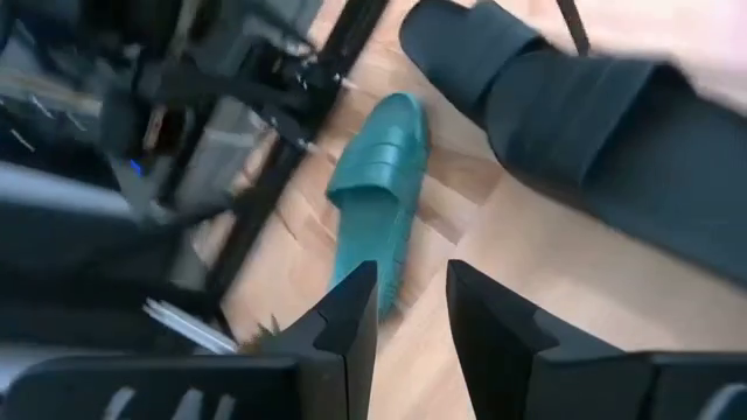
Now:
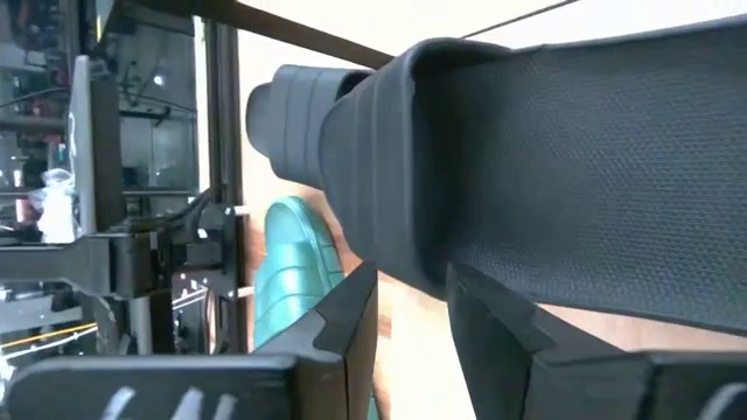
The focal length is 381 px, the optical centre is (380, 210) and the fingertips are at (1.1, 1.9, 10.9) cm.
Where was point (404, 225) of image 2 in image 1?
[586, 160]
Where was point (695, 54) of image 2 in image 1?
out of view
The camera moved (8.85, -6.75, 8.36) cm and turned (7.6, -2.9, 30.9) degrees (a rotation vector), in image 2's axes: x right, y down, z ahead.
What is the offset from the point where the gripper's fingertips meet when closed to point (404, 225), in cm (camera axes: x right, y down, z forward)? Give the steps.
In image 1: (586, 160)
Lens distortion: small
With the camera's turn undone = (586, 160) rotated by (-7.6, 2.9, -30.9) degrees = (562, 104)
Shift in x = 562 − 404 = 158 px
Pixels from centre = 562 − 380 = 182 px
Depth = (focal length × move right − pixels from centre × move ahead) ÷ shift = (381 × 8.85 − 182 × 8.36) ÷ 158 = (3371.85 − 1521.52) ÷ 158 = 1850.33 ÷ 158 = 11.7 cm
Right of the camera = (x − centre x) × depth ÷ focal length = (404 − 380) × 11.7 ÷ 381 = 0.7 cm
Down from the camera = (y − centre y) × depth ÷ focal length = (225 − 210) × 11.7 ÷ 381 = 0.5 cm
From the fingertips = (right, down, depth) − fingertips = (0.7, 0.5, 11.7) − (1.1, 1.9, 10.9) = (-0.4, -1.4, 0.8) cm
Between the fingers? maybe
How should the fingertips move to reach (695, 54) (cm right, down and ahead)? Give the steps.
In image 1: out of view, so can't triangulate
Estimated depth ≈ 9.5 cm
Right of the camera ≈ 8.0 cm
Down from the camera ≈ -4.0 cm
From the fingertips = (right, down, depth) − fingertips = (8.0, -4.0, 9.5) − (1.1, 1.9, 10.9) = (6.9, -5.9, -1.4) cm
Between the fingers? no
